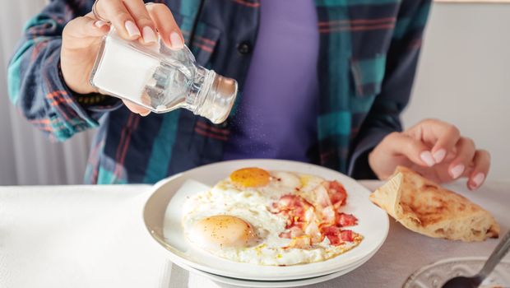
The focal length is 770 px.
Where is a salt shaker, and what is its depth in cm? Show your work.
Pixel: (161, 78)
Edge pixels: (97, 58), (234, 101)
Apparent span = √((234 - 97)² + (101 - 58)²) = 144 px
True span ≈ 11.5 cm
Depth = focal length × true span / apparent span = 770 × 11.5 / 144 = 61.5 cm
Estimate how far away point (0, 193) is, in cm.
74.4
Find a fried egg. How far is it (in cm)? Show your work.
Pixel: (255, 219)
Edge pixels: (183, 209), (359, 239)
Apparent span = √((359 - 183)² + (239 - 209)²) = 179 px
True span ≈ 15.5 cm
Depth = focal length × true span / apparent span = 770 × 15.5 / 179 = 66.7 cm
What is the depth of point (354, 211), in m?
0.695
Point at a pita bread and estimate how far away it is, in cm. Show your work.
Pixel: (433, 209)
Edge pixels: (380, 188), (498, 234)
Apparent span = √((498 - 380)² + (234 - 188)²) = 127 px
True span ≈ 11.5 cm
Depth = focal length × true span / apparent span = 770 × 11.5 / 127 = 69.7 cm
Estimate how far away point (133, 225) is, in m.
0.700
